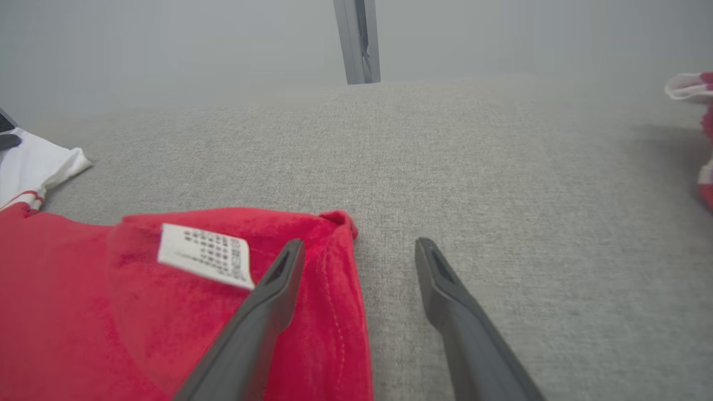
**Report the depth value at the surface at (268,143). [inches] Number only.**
7.8

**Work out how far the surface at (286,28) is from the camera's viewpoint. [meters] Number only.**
0.506

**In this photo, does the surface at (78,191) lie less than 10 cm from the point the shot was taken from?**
No

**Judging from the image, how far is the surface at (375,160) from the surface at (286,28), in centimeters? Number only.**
49.1

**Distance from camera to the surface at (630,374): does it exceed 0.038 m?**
Yes

